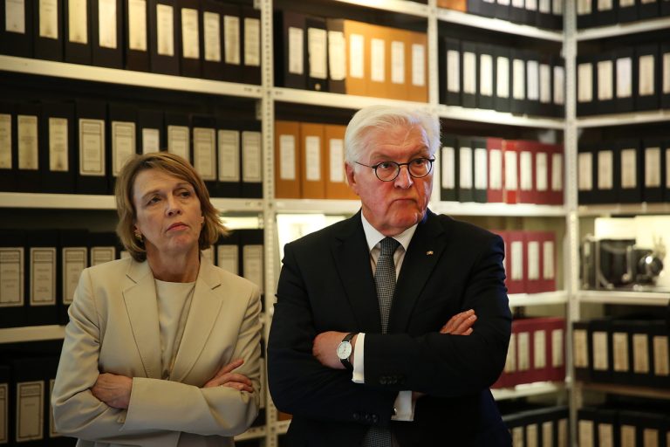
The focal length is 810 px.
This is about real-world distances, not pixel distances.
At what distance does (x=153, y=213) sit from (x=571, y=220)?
2.70 metres

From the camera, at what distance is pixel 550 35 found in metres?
4.25

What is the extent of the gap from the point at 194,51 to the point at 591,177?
218 cm

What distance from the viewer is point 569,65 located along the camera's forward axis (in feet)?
14.0

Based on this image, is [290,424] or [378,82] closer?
[290,424]

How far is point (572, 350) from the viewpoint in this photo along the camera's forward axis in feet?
13.8

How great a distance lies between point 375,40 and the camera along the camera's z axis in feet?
11.9

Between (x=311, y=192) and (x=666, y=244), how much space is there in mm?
1972

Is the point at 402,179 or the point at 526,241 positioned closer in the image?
the point at 402,179

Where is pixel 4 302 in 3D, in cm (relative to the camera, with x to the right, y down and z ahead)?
(-112, 27, 274)

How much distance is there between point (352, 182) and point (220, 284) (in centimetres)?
47

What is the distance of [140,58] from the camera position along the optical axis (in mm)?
3012

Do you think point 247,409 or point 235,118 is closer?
point 247,409

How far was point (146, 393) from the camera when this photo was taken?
6.62ft

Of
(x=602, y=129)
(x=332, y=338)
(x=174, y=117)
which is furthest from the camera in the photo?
(x=602, y=129)

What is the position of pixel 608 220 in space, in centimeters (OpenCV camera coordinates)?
(150, -2, 442)

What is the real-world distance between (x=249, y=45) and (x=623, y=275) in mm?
2208

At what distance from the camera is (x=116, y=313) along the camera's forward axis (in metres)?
2.12

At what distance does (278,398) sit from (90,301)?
56 centimetres

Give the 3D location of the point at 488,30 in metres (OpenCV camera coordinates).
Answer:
(0.86, -1.08, 4.51)

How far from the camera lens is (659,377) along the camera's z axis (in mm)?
3910

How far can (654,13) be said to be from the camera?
3957mm

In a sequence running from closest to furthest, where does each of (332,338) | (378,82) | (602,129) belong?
(332,338) < (378,82) < (602,129)
